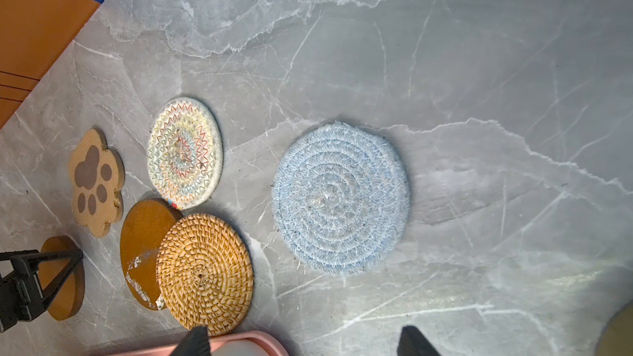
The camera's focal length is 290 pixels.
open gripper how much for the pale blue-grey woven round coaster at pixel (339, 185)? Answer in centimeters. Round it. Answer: ~11 cm
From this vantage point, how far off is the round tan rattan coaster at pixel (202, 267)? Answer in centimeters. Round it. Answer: ~27 cm
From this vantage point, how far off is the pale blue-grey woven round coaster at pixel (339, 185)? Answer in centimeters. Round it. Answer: ~21 cm
